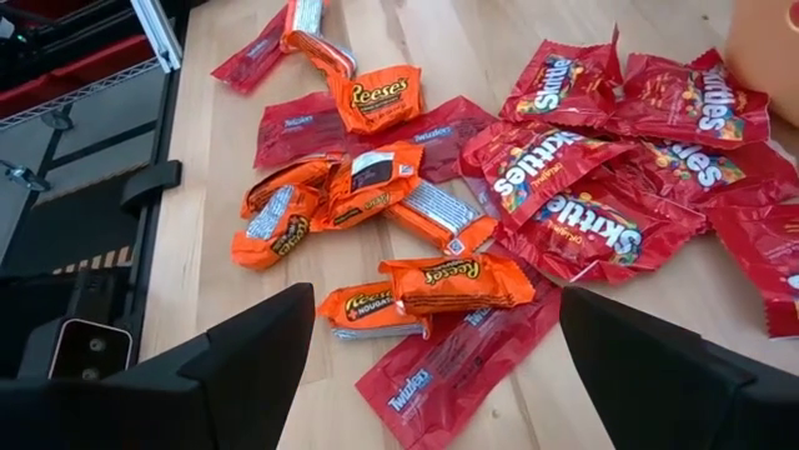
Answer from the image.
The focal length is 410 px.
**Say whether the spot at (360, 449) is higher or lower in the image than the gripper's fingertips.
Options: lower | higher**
lower

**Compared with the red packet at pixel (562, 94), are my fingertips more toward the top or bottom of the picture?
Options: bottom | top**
bottom

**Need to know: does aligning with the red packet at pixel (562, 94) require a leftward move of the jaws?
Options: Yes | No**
No

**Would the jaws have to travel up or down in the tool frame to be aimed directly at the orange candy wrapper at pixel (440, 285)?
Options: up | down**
down

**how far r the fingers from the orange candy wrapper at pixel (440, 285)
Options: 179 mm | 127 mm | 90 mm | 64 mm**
90 mm

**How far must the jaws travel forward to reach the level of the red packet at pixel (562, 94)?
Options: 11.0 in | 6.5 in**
6.5 in

